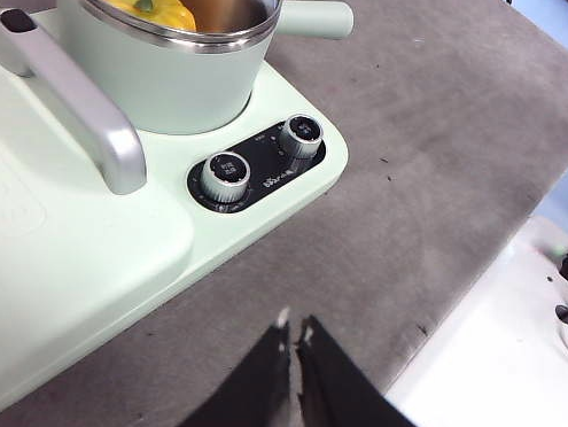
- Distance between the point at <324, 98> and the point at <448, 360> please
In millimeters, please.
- Roughly 302 millimeters.
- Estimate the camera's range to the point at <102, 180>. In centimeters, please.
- Roughly 31.2 centimeters.
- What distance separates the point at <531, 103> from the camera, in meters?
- Roughly 0.704 meters.
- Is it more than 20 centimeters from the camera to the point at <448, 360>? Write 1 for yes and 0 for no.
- 1
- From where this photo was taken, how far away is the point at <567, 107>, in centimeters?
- Roughly 73.1 centimeters.
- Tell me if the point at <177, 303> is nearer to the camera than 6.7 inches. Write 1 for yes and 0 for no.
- 0
